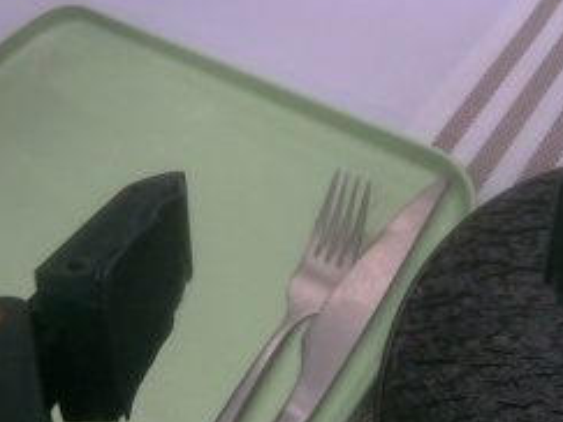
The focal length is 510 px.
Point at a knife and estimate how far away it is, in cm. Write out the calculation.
Location: (344, 316)
Opposite edges: (332, 297), (370, 319)
Apparent span = sqrt((370 - 332)**2 + (319 - 297)**2) = 44 px
Real span ~ 1.8 cm
Depth = focal length * real span / apparent span = 510 * 1.8 / 44 = 20.9 cm
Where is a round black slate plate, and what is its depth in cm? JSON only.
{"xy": [496, 376], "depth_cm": 17.1}
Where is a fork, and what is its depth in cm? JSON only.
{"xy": [330, 253], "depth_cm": 22.8}
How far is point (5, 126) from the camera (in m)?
0.34
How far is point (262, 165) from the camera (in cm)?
26.8
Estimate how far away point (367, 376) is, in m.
0.19
